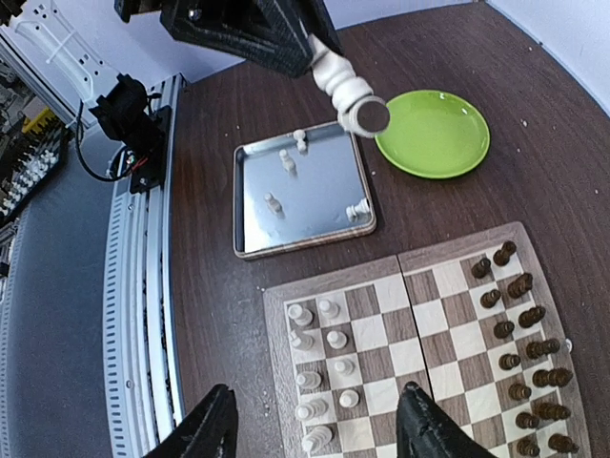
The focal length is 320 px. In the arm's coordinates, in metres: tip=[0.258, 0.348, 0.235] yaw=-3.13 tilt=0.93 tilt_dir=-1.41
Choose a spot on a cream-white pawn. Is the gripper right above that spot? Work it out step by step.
Cream-white pawn: pixel (299, 314)
Going straight down, the gripper lands at: (361, 391)
Error right in the picture ≈ -0.048 m
Error up in the picture ≈ 0.072 m
Picture right, in the arm's axes = (cos(yaw), sin(yaw)) = (cos(-3.13), sin(-3.13)) = (-1.000, -0.012)
Picture up, in the arm's axes = (-sin(yaw), cos(yaw)) = (0.012, -1.000)
Move = error right × picture right + error up × picture up = -0.048 × (-1.000, -0.012) + 0.072 × (0.012, -1.000) = (0.049, -0.071) m
Target = tip + move = (0.258, 0.348) + (0.049, -0.071) = (0.307, 0.277) m
Length of the move = √(0.049² + (-0.071)²) = 0.086 m
Lined up (within 0.02 m)? 0.086 ≥ 0.02, so no
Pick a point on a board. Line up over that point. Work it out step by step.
Board: pixel (414, 320)
Going straight down, the gripper lands at: (361, 391)
Error right in the picture ≈ 0.053 m
Error up in the picture ≈ 0.062 m
Picture right, in the arm's axes = (cos(yaw), sin(yaw)) = (cos(-3.13), sin(-3.13)) = (-1.000, -0.012)
Picture up, in the arm's axes = (-sin(yaw), cos(yaw)) = (0.012, -1.000)
Move = error right × picture right + error up × picture up = 0.053 × (-1.000, -0.012) + 0.062 × (0.012, -1.000) = (-0.052, -0.063) m
Target = tip + move = (0.258, 0.348) + (-0.052, -0.063) = (0.206, 0.285) m
Length of the move = √((-0.052)² + (-0.063)²) = 0.082 m
Lined up to begin with (within 0.02 m)? 0.082 ≥ 0.02, so no
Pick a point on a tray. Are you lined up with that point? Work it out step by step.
Tray: pixel (327, 183)
Going straight down, the gripper lands at: (361, 391)
Error right in the picture ≈ -0.025 m
Error up in the picture ≈ 0.242 m
Picture right, in the arm's axes = (cos(yaw), sin(yaw)) = (cos(-3.13), sin(-3.13)) = (-1.000, -0.012)
Picture up, in the arm's axes = (-sin(yaw), cos(yaw)) = (0.012, -1.000)
Move = error right × picture right + error up × picture up = -0.025 × (-1.000, -0.012) + 0.242 × (0.012, -1.000) = (0.028, -0.242) m
Target = tip + move = (0.258, 0.348) + (0.028, -0.242) = (0.286, 0.106) m
Length of the move = √(0.028² + (-0.242)²) = 0.244 m
Lined up (within 0.02 m)? 0.244 ≥ 0.02, so no
